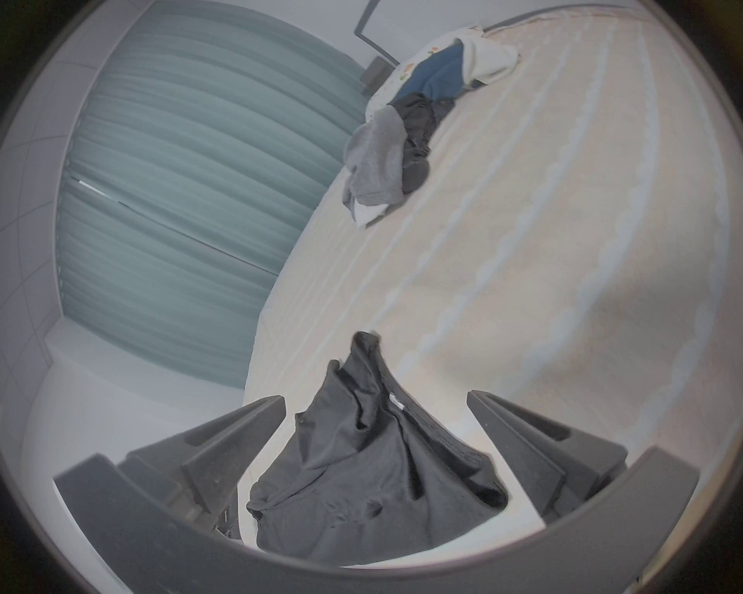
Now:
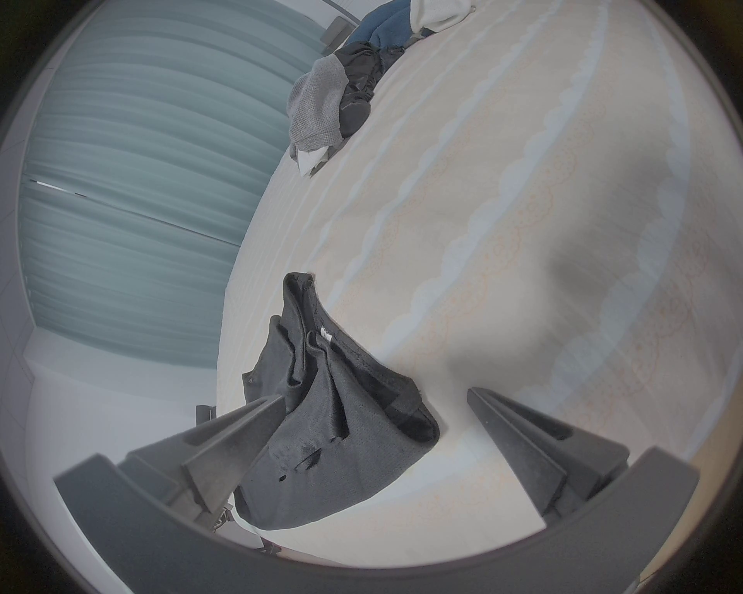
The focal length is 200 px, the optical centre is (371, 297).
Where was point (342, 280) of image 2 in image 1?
[415, 353]
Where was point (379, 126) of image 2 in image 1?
[444, 191]
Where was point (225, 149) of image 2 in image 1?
[270, 181]
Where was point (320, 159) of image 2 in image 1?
[378, 214]
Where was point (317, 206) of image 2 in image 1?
[378, 264]
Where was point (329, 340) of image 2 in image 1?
[401, 408]
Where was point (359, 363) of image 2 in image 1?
[434, 435]
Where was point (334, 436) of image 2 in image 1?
[404, 497]
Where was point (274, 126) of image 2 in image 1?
[317, 163]
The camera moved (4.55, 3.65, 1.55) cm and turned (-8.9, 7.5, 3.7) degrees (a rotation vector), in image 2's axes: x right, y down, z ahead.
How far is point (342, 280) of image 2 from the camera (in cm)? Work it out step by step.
Same point in image 1: (415, 353)
Lens distortion: small
Without the rotation = (415, 353) rotated by (8.9, -7.5, -3.7) degrees = (390, 318)
Parallax in x = 390 - 342 = 48 px
Pixels from centre = 390 - 371 = 19 px
Depth = (focal length * move right - pixels from centre * move ahead) / parallax = (200 * 4.55 - 19 * 1.55) / 48 = (910 - 29.45) / 48 = 880.55 / 48 = 18.3 cm
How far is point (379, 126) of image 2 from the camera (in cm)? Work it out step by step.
Same point in image 1: (444, 191)
Lens distortion: too large to triangulate
Depth ≈ 20.4 cm
